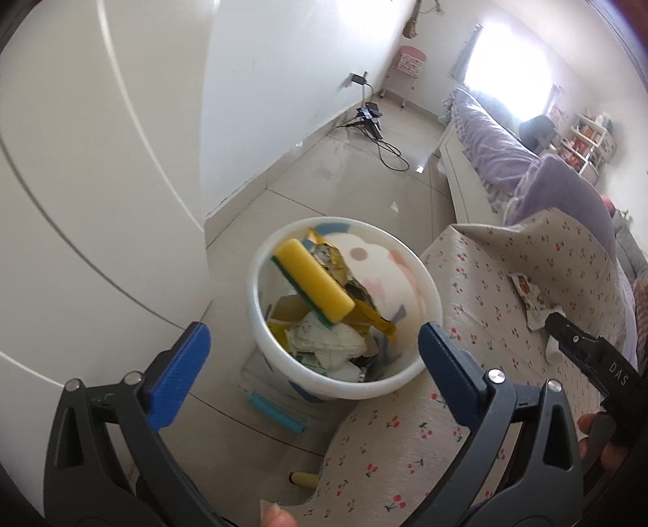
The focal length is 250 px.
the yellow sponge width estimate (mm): 31
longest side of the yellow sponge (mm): 86
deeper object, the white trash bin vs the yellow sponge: white trash bin
